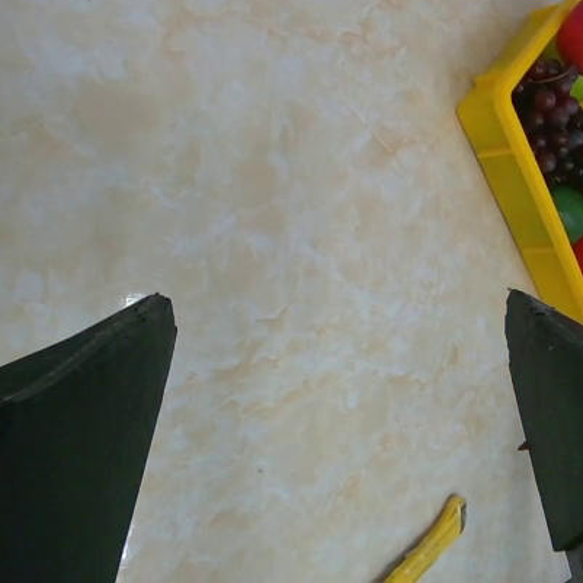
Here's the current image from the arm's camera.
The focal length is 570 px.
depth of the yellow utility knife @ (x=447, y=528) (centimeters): 50.5
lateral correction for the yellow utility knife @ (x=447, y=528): right
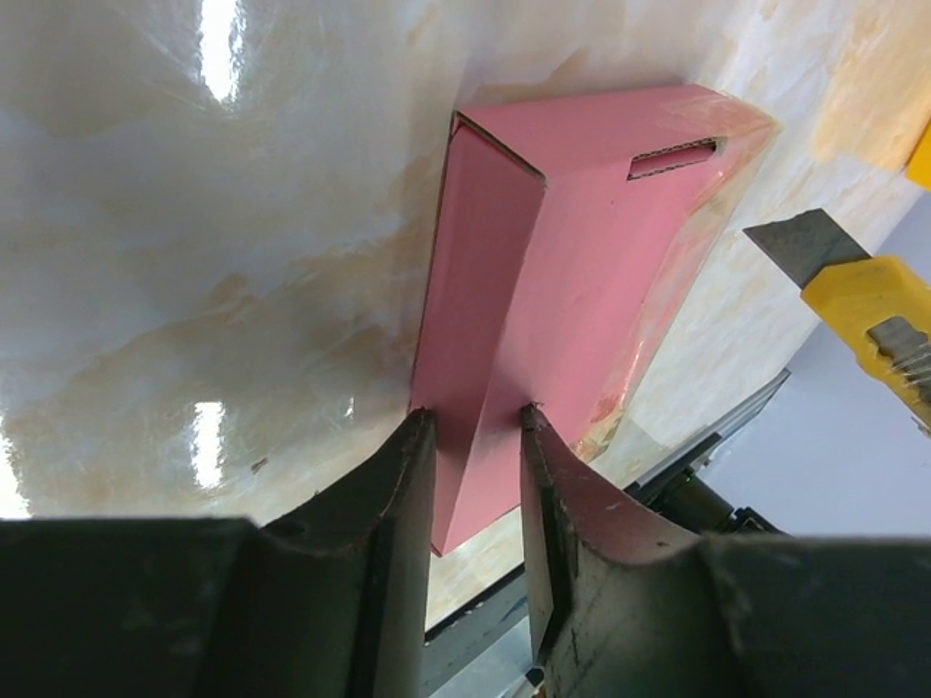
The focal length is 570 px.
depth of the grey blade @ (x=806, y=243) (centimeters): 14.5
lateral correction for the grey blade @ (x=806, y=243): right
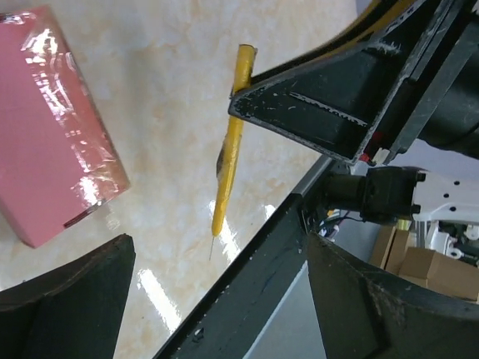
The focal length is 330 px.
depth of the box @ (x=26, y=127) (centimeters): 19.3
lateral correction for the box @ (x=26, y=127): left
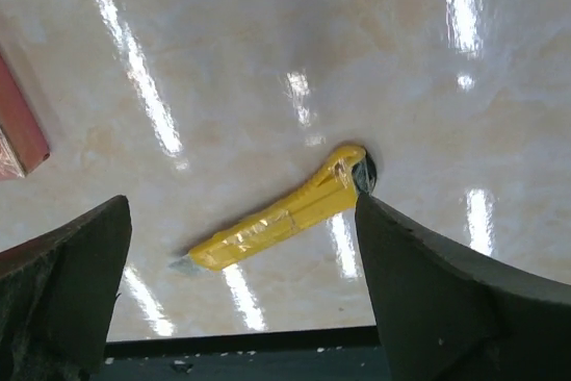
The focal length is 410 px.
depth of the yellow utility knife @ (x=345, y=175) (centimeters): 21.3
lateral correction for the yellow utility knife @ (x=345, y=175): right
